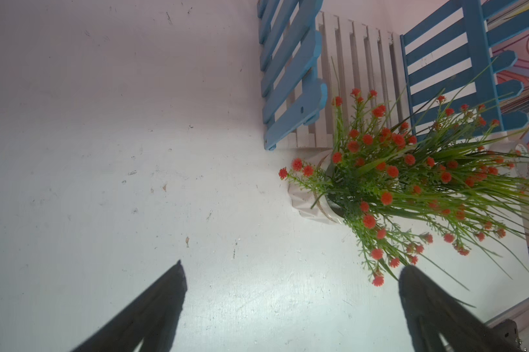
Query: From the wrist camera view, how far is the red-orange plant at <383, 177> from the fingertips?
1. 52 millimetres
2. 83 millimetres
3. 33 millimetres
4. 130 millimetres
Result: 4
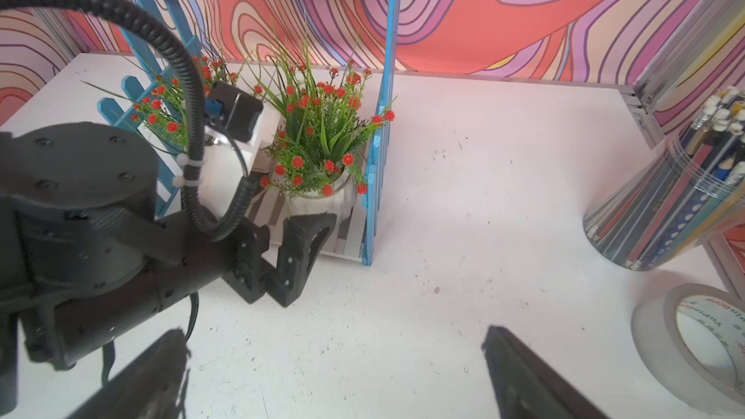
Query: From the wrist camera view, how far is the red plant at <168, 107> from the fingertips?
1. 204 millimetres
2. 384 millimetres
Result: 2
